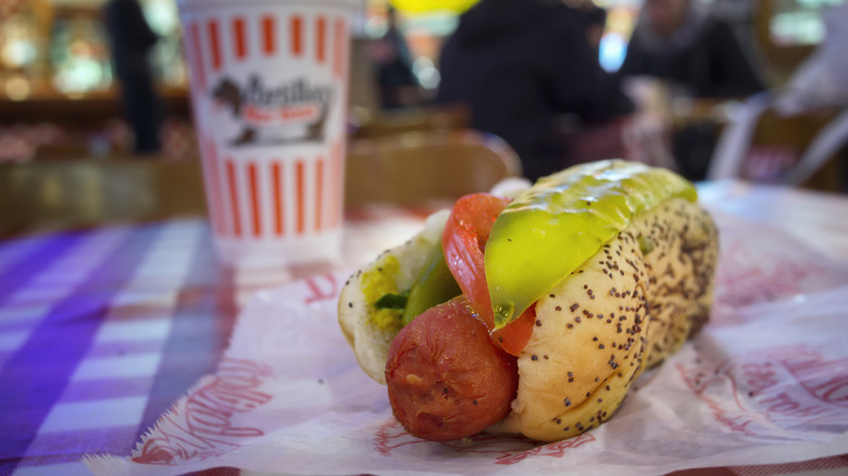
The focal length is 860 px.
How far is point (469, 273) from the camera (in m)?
0.18
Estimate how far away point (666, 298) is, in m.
0.23
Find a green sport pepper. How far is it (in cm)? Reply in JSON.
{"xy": [568, 227], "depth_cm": 18.4}
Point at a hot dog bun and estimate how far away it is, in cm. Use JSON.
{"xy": [574, 318], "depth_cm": 18.2}
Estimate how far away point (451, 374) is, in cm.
17.5
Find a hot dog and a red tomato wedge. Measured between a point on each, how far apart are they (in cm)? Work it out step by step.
Hot dog: pixel (535, 301), depth ≈ 18.1 cm
Red tomato wedge: pixel (473, 268), depth ≈ 18.2 cm
Offset across the image ≈ 1.5 cm
Depth offset = 18.2 - 18.1 = 0.1 cm
Distance = √(offset across the image² + depth offset²) = √(1.5² + 0.1²) = 1.5 cm
